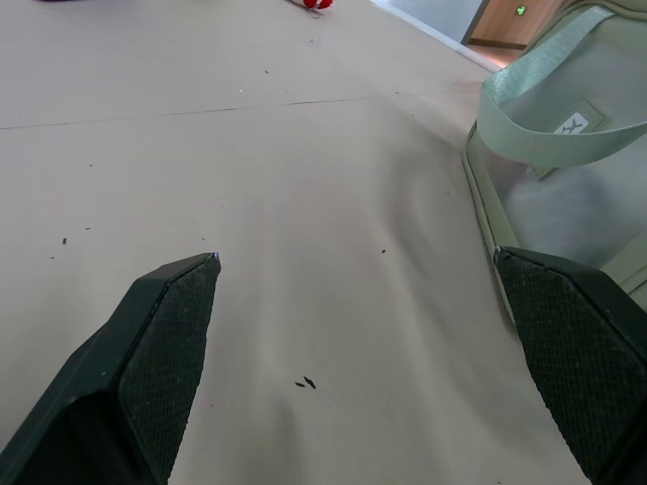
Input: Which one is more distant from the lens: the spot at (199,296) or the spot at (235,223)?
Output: spot at (235,223)
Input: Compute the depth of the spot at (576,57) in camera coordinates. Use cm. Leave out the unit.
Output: 26.7
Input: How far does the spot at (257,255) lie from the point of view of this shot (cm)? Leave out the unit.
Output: 19.9
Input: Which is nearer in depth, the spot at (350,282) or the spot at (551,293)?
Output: spot at (551,293)
